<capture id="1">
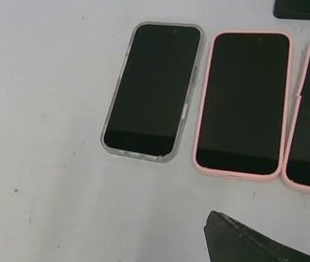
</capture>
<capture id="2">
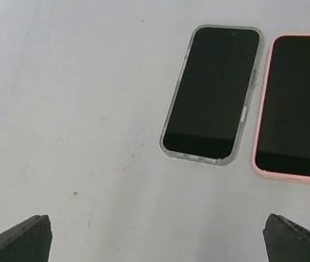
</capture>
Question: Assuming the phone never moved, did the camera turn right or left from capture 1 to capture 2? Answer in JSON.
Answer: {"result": "left"}

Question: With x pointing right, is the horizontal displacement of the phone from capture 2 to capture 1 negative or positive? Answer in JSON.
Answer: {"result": "negative"}

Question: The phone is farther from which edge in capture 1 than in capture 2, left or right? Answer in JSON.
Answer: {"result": "right"}

